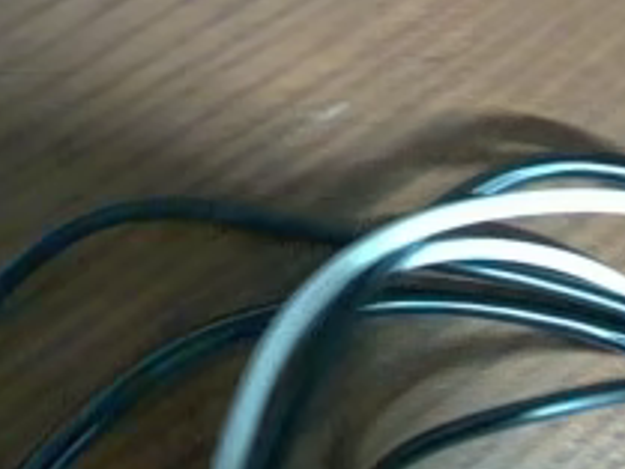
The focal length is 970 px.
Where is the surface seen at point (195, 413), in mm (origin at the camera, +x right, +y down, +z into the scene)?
(-16, 25, 138)

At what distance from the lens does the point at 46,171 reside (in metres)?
0.14

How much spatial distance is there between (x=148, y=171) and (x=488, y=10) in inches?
2.38

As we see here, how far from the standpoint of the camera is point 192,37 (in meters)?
0.15

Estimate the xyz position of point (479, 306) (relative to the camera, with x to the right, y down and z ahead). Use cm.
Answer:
(2.5, 1.1, 14.5)

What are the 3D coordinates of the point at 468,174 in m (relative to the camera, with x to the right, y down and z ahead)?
(0.025, -0.009, 0.151)

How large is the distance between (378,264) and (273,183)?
0.79 inches

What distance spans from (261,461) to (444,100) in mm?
62

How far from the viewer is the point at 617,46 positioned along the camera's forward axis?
0.523ft

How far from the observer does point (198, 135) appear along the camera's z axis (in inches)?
5.70

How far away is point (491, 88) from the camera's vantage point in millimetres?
154

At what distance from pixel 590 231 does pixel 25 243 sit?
3.37 inches

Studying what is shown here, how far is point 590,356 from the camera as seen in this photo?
0.491ft

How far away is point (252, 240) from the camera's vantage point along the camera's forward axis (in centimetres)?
14.4

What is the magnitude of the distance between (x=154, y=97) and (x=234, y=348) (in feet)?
0.13

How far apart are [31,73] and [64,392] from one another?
0.149 ft

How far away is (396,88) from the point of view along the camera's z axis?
15.1cm

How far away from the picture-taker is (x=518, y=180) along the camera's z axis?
0.15 meters
